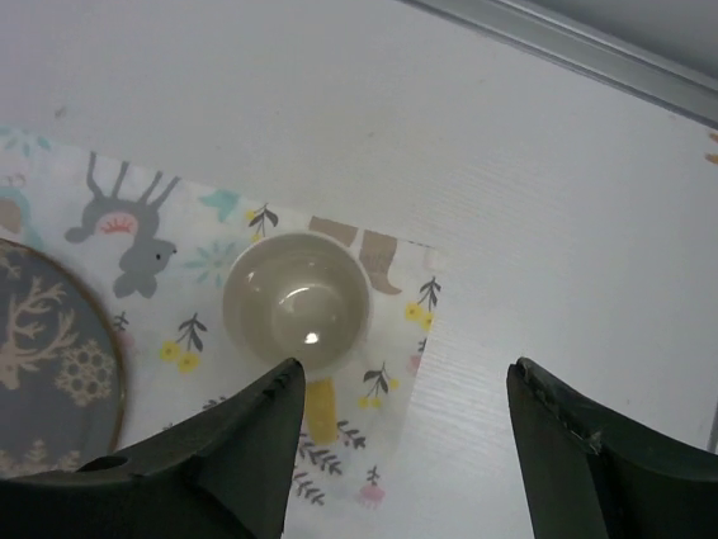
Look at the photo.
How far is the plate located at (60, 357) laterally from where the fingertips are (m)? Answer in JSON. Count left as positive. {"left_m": 0.227}
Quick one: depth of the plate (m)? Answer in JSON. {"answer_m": 0.322}
